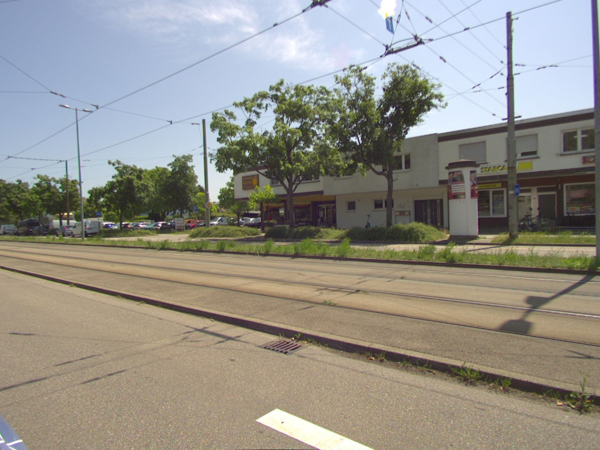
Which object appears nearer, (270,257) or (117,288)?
(117,288)

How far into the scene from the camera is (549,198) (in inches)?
1027

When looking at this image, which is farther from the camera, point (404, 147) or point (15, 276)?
point (404, 147)

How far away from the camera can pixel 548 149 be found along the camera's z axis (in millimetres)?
23605

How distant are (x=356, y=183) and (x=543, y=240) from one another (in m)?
15.7

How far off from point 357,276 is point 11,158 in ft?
74.4

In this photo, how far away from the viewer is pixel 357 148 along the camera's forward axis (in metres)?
21.7

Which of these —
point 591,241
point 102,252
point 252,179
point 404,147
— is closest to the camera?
point 591,241

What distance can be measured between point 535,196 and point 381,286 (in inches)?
934

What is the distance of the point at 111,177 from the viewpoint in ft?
153

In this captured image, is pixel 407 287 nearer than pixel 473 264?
Yes

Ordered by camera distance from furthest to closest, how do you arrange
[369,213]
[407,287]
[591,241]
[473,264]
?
[369,213], [591,241], [473,264], [407,287]

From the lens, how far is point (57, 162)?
23.5 meters

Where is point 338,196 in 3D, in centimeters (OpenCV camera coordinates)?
(352, -257, 3463)

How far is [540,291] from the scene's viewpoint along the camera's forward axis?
6.96 metres

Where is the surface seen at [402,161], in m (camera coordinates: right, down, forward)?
(7.89, -4.78, 29.31)

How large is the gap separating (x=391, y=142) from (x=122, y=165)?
3641cm

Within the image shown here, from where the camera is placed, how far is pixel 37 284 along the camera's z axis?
994cm

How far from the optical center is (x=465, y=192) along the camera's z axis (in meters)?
20.0

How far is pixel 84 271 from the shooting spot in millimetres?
12013

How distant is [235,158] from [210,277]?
1859 centimetres

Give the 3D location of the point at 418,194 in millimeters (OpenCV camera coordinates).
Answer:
(9450, -2398, 30437)

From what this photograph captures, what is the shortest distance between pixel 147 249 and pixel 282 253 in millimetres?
9379
